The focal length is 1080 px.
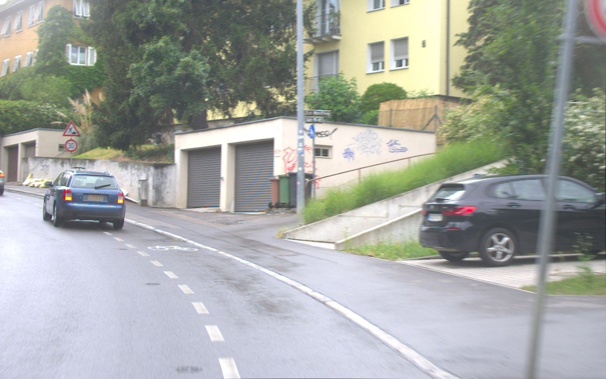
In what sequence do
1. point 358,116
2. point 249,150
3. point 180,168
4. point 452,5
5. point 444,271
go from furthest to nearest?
point 452,5
point 358,116
point 180,168
point 249,150
point 444,271

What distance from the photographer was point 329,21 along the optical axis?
172ft

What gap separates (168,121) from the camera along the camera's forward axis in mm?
44859

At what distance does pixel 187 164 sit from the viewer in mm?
39040

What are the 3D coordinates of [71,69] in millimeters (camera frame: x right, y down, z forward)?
(-15430, -7757, 72695)

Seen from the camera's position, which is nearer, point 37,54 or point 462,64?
point 462,64

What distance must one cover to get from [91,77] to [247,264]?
5762 centimetres

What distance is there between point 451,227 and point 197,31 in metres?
28.9

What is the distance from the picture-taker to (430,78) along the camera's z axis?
46549 mm

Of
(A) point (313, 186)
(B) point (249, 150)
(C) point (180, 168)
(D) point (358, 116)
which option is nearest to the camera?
(A) point (313, 186)

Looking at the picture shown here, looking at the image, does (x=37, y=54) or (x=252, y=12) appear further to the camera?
(x=37, y=54)

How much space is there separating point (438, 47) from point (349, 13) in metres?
6.09

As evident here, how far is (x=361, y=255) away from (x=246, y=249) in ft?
7.70

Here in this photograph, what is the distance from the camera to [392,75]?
48.4 m

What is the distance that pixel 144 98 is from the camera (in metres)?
42.6

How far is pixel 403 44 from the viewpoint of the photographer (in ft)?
158

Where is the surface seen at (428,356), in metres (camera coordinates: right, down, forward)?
(1.08, 1.43, 9.17)

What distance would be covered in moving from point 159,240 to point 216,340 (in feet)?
45.6

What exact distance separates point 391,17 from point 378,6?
1135 mm

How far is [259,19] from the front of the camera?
46435mm

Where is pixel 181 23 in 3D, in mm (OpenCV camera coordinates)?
(-4582, -6157, 41421)

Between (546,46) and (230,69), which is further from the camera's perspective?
(230,69)

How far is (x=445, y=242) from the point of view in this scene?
685 inches
